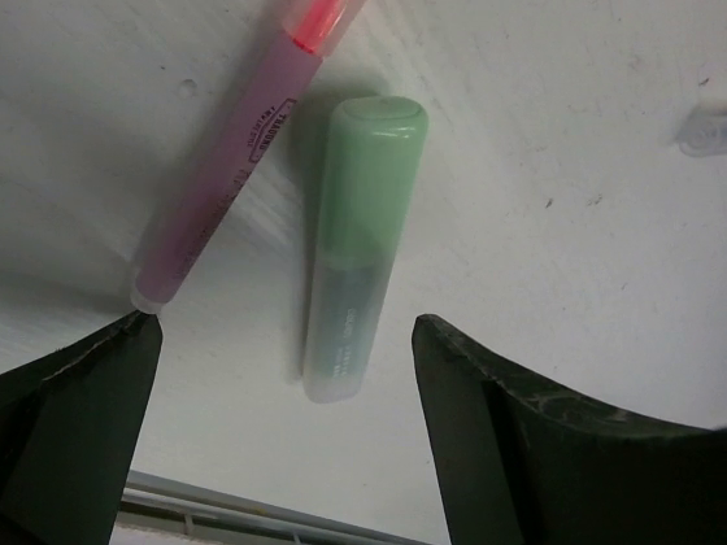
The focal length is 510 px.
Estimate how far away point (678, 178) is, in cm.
18.4
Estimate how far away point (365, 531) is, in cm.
34.8
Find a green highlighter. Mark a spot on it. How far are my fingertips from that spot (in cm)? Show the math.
Where the fingertips would meet: pixel (283, 321), depth: about 14.9 cm
Green highlighter: pixel (357, 247), depth: about 13.6 cm
Forward = object depth - fingertip depth = 13.6 - 14.9 = -1.3 cm
Right of the fingertips: about 2.0 cm
Down from the fingertips: about -2.1 cm
Total distance = sqrt(forward^2 + right^2 + down^2) = sqrt((-1.3)^2 + 2.0^2 + (-2.1)^2) = 3.2 cm
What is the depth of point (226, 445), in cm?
21.6
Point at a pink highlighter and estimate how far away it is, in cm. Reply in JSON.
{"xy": [235, 169], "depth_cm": 12.3}
